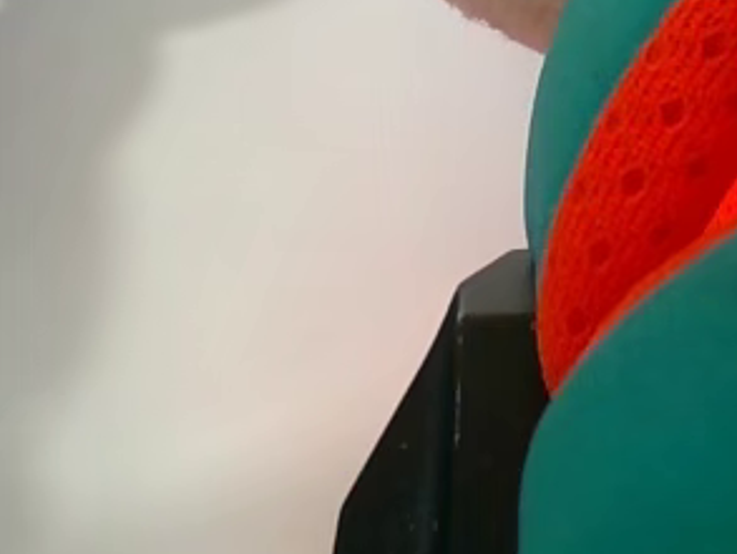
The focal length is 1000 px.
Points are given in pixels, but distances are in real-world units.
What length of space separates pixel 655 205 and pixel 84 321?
26.2cm

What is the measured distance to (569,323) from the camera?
0.063 m

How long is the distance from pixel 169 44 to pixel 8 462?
5.66 inches

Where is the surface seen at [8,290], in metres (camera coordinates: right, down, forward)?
(-0.104, 0.003, 0.307)

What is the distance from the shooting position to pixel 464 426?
0.068 m

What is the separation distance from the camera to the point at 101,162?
325 millimetres

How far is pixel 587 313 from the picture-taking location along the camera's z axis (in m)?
0.062

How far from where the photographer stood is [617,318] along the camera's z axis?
56 mm

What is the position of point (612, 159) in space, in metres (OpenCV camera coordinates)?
(0.015, -0.007, 0.058)

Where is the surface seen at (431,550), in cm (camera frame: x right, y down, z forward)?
(0.4, 1.7, 6.4)

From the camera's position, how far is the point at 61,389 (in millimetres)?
292

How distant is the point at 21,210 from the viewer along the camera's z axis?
1.046 feet

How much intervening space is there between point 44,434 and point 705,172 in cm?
25.8

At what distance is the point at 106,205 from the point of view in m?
0.318

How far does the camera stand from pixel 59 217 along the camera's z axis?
317 mm
